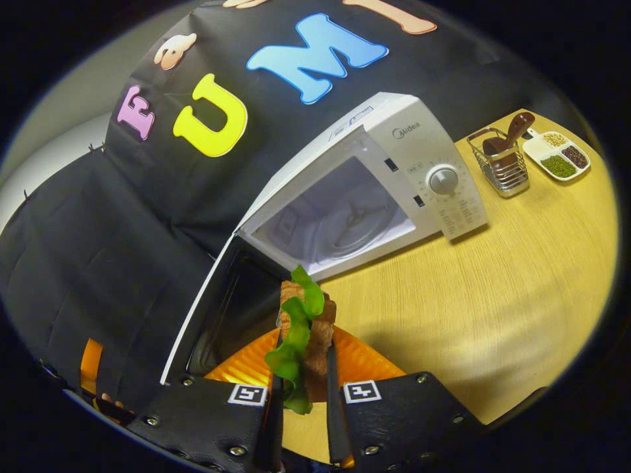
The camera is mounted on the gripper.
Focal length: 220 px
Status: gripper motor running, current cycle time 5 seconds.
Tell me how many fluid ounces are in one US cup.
There are 8 US fluid ounces in one US cup.
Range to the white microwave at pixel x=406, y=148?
Its depth is about 206 millimeters.
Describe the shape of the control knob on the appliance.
Round
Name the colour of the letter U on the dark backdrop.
Bright yellow
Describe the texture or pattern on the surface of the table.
The table has a light wood-grain pattern.
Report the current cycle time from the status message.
The current cycle time is 5 seconds.
